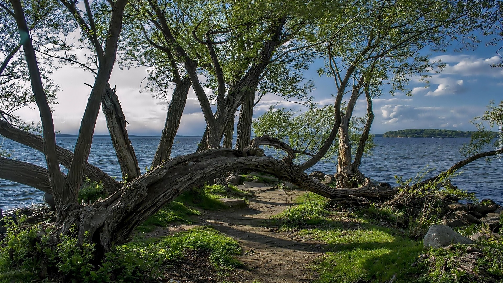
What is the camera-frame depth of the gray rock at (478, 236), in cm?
572.5
